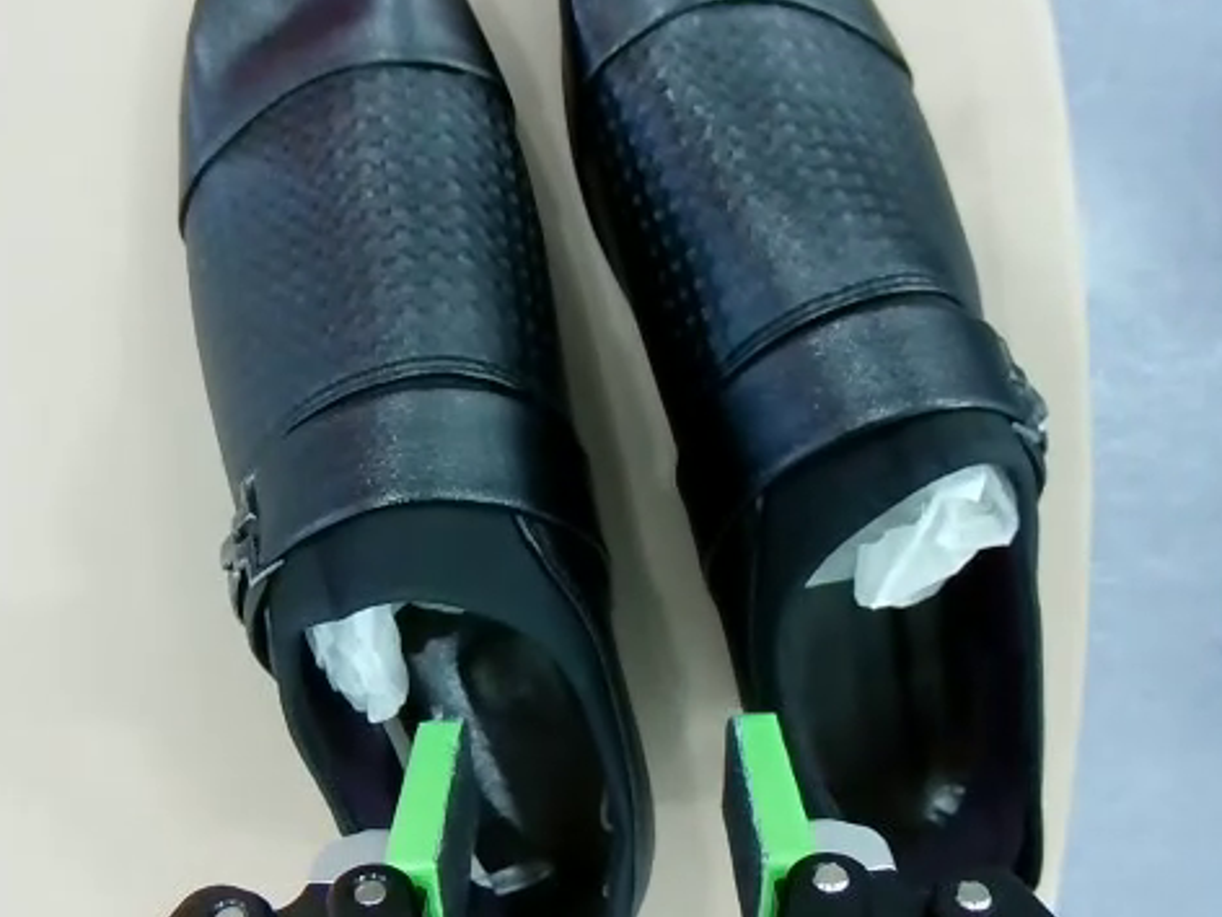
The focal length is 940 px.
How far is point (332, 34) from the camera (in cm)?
18.3
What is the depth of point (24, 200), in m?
0.223
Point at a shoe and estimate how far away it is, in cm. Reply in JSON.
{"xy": [412, 550], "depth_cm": 15.1}
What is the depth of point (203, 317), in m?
0.198
